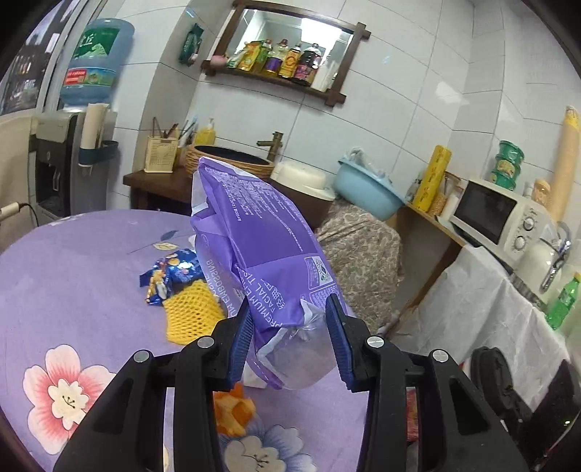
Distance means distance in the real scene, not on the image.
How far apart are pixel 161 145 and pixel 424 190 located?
4.055 feet

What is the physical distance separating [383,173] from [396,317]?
0.696 meters

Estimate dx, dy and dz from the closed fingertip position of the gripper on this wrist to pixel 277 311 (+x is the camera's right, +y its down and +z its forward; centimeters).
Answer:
(-0.6, -0.4, -3.3)

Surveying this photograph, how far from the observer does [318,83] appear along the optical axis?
85.4cm

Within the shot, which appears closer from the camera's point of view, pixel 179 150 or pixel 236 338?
pixel 236 338

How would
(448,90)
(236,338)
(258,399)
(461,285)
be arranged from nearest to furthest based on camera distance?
(236,338) < (258,399) < (461,285) < (448,90)

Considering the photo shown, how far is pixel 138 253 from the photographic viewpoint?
33.9 centimetres

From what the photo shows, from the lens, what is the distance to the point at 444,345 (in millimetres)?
514

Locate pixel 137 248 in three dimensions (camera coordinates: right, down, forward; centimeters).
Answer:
(-29.2, 0.8, 34.8)

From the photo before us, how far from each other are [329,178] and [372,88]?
0.569 m

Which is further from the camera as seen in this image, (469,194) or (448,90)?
(448,90)

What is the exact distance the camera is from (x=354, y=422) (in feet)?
0.709

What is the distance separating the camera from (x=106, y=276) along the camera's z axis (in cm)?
26.4

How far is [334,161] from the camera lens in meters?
1.100

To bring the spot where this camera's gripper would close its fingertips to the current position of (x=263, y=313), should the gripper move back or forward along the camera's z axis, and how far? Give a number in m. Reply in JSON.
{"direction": "back", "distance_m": 0.036}

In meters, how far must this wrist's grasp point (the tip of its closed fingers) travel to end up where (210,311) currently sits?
0.189

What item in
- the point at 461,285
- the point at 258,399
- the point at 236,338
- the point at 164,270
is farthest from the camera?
the point at 461,285

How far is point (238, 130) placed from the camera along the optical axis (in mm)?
1031

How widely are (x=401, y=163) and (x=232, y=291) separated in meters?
1.261

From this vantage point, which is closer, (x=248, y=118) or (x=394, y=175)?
(x=248, y=118)

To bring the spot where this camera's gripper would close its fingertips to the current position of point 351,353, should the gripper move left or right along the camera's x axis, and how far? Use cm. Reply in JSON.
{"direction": "right", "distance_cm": 2.1}

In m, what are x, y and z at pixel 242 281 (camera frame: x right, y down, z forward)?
(-0.022, 0.017, 0.098)

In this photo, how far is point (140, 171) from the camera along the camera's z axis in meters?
0.770

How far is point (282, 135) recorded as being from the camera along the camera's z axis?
97.6 cm

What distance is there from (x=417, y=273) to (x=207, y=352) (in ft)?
4.116

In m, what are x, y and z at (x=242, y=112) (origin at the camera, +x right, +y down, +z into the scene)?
(-0.255, -0.677, 0.988)

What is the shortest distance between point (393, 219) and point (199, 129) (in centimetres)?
120.0
